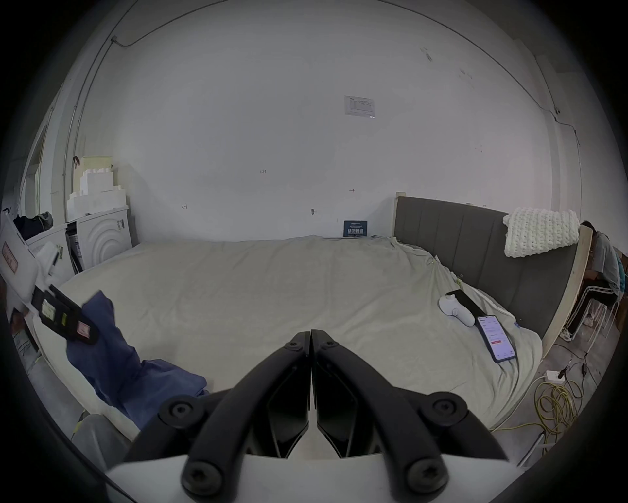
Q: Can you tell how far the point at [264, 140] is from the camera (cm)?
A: Approximately 108.2 cm.
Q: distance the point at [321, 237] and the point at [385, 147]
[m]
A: Approximately 0.811 m.
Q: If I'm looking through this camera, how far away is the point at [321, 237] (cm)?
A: Approximately 123.1 cm.
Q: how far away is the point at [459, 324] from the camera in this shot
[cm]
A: Approximately 38.6 cm.
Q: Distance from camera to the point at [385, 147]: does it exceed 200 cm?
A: Nope.
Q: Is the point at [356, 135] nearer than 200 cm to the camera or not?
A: Yep.
